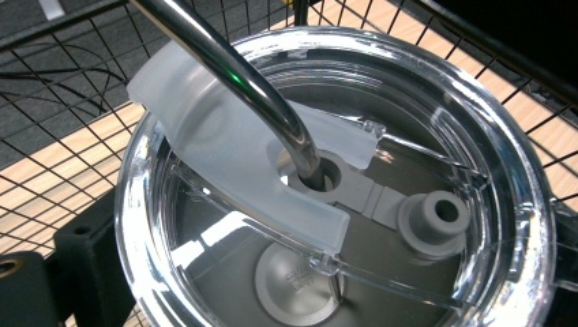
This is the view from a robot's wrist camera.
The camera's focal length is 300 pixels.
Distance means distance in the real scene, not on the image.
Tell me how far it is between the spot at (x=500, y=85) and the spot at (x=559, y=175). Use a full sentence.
From the spot at (x=500, y=85) to the spot at (x=559, y=175) it is 10.7 cm.
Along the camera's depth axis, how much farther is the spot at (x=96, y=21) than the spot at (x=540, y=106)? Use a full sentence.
In this image, the spot at (x=96, y=21) is behind the spot at (x=540, y=106) by roughly 92.0 cm.
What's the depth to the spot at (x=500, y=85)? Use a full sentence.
The camera sees the spot at (x=500, y=85) at a depth of 31.4 cm.
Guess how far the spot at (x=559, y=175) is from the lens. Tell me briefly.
The depth of the spot at (x=559, y=175) is 27.1 cm.
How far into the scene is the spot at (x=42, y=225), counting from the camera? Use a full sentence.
The range from the camera to the spot at (x=42, y=225) is 22.8 cm.
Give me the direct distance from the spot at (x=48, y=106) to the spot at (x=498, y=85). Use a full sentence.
The estimated distance from the spot at (x=498, y=85) to the spot at (x=48, y=106) is 129.8 cm.
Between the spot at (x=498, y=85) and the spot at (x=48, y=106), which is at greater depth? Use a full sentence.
Of the spot at (x=498, y=85) and the spot at (x=48, y=106), the one with the larger depth is the spot at (x=48, y=106).
